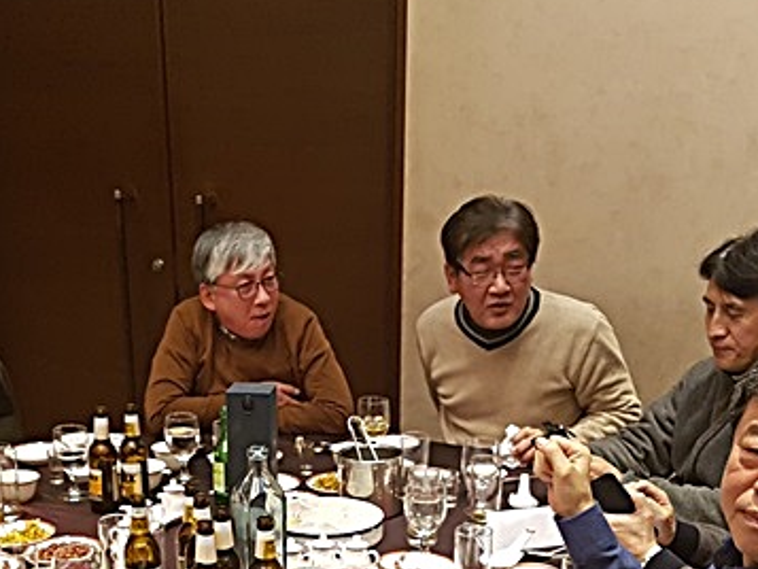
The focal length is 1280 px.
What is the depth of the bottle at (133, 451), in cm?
269.2
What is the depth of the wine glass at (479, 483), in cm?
258.7
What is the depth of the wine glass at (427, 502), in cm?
240.8
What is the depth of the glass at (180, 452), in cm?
277.0
